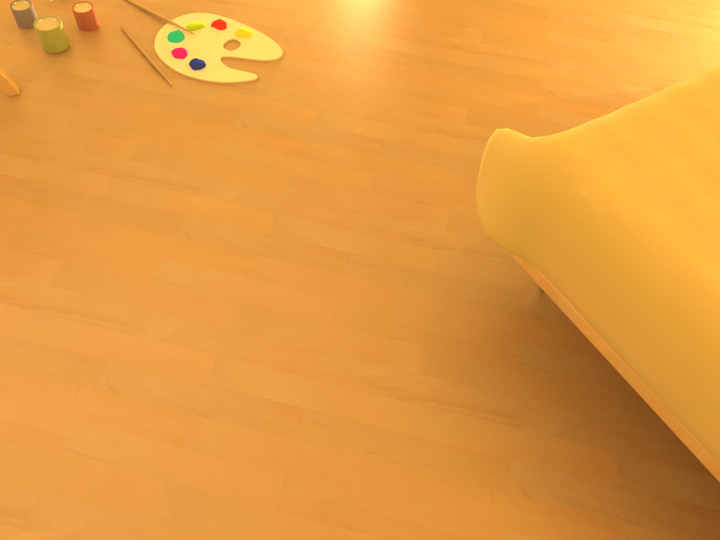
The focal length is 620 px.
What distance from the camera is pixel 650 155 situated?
3.48 ft

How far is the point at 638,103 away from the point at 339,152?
28.7 inches

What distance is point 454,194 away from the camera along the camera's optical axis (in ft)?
5.10

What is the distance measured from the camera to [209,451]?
3.74 feet

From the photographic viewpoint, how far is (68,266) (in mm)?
1351

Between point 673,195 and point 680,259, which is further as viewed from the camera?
point 673,195

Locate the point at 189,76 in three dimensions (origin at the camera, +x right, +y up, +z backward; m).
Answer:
(-0.48, 0.54, -1.74)

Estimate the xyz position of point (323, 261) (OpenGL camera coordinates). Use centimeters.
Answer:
(-8, 2, -141)

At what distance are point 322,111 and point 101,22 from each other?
75 centimetres

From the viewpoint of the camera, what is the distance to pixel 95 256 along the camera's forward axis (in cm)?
137

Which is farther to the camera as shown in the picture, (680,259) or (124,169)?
(124,169)

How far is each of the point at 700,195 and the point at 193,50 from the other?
1.40 m

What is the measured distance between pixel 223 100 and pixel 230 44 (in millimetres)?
249

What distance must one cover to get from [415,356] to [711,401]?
556mm

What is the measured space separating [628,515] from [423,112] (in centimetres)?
111

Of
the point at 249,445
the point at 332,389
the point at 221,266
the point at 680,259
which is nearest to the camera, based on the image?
the point at 680,259

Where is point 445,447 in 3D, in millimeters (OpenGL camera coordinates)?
(161, -335, -1176)

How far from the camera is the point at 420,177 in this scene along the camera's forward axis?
158 cm

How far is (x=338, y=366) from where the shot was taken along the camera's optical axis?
126 centimetres

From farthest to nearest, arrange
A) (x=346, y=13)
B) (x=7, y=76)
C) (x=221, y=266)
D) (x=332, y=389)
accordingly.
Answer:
(x=346, y=13) > (x=7, y=76) > (x=221, y=266) > (x=332, y=389)

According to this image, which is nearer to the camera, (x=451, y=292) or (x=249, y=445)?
(x=249, y=445)

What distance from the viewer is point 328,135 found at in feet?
5.41

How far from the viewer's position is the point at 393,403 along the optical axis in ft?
4.00
